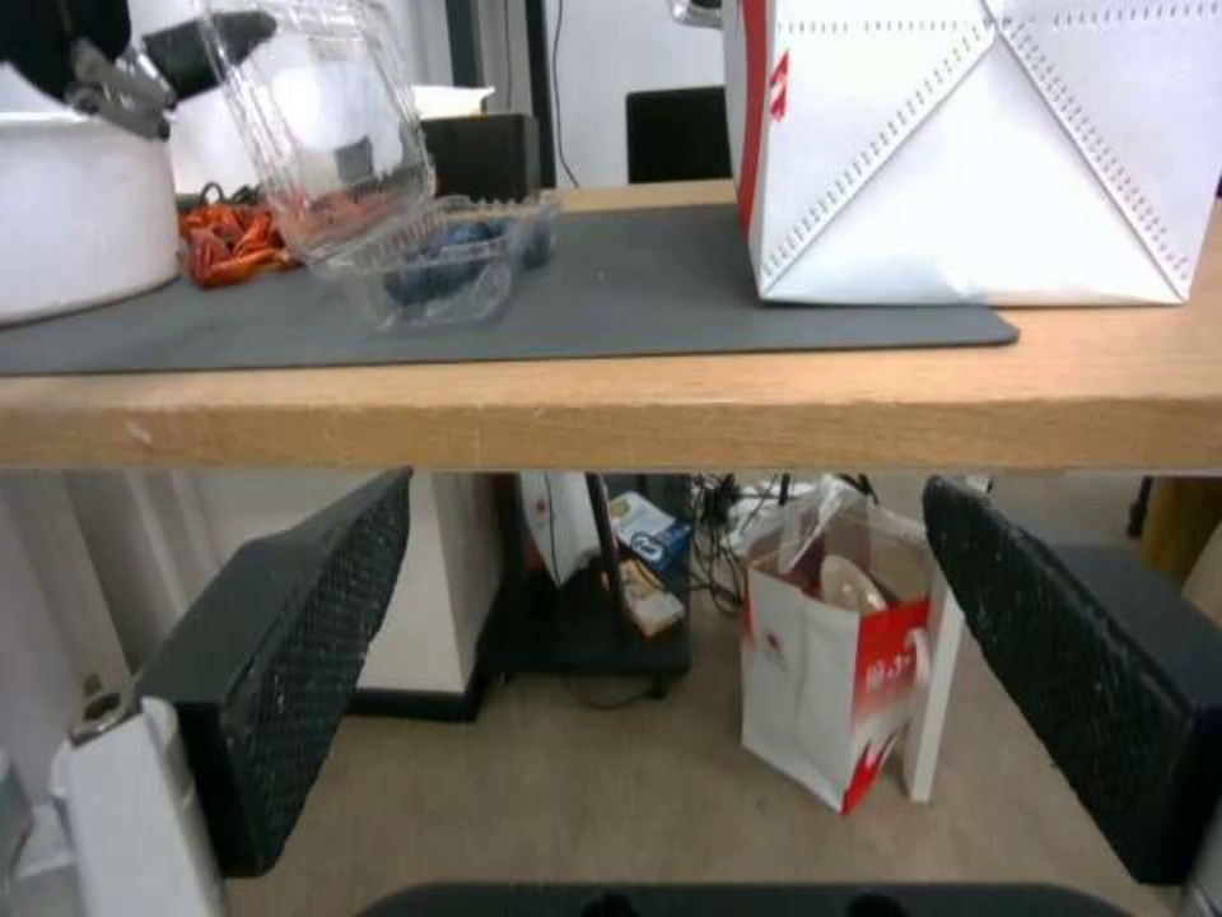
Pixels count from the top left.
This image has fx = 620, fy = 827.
The width across the bag located at (834, 676) works out to 29cm.
The depth of the bag located at (834, 676) is 96cm.
